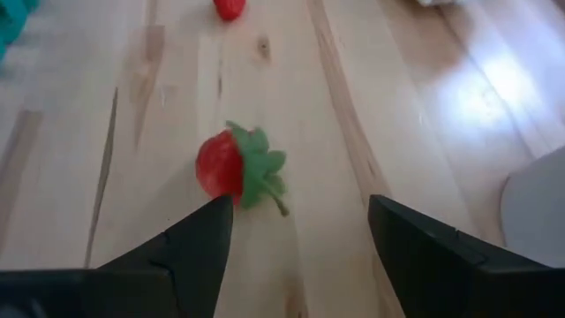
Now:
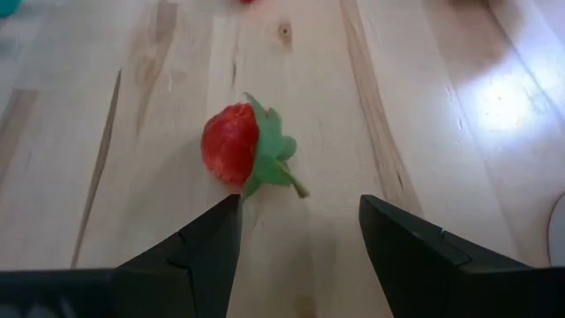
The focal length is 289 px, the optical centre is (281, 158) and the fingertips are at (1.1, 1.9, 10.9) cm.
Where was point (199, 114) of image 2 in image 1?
[191, 126]
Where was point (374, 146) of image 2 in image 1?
[347, 142]
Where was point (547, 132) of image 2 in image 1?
[497, 123]
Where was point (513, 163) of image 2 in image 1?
[469, 151]
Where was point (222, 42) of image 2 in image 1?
[208, 58]
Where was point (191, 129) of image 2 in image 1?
[185, 139]
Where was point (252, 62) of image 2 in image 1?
[235, 75]
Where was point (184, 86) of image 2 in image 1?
[176, 99]
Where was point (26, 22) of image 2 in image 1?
[27, 49]
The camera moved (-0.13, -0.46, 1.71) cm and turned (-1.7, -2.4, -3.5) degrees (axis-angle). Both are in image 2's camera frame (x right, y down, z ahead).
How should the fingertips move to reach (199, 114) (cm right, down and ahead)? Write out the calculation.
In image 1: (191, 126)
Lens distortion: small
Corrected for the turn = (191, 126) rotated by (1.7, 2.4, 3.5) degrees = (206, 113)
Disparity in x = 206 - 199 = 7 px, too small to triangulate
Depth by eye ≈ 13.6 cm
Right of the camera = (x - centre x) · depth / focal length = (199 - 281) · 13.6 / 289 = -3.9 cm
Down from the camera = (y - centre y) · depth / focal length = (114 - 158) · 13.6 / 289 = -2.1 cm
From the fingertips = (right, down, depth) - fingertips = (-3.9, -2.1, 13.6) - (1.1, 1.9, 10.9) = (-5.0, -4.0, 2.7) cm
Between the fingers? no
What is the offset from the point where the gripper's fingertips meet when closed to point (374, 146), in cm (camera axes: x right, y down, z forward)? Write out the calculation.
In image 1: (347, 142)
Lens distortion: small
Corrected for the turn = (347, 142) rotated by (1.7, 2.4, 3.5) degrees = (361, 138)
Disparity in x = 361 - 374 = -13 px
Pixels from centre = 361 - 281 = 80 px
Depth = (focal length · move right - pixels from centre · move ahead) / disparity = (289 · (-0.13) - 80 · 1.71) / (-13) = (-37.57 - 136.8) / (-13) = -174.37 / (-13) = 13.4 cm
Right of the camera = (x - centre x) · depth / focal length = (374 - 281) · 13.4 / 289 = 4.3 cm
Down from the camera = (y - centre y) · depth / focal length = (146 - 158) · 13.4 / 289 = -0.6 cm
From the fingertips = (right, down, depth) - fingertips = (4.3, -0.6, 13.4) - (1.1, 1.9, 10.9) = (3.2, -2.5, 2.5) cm
Between the fingers? no
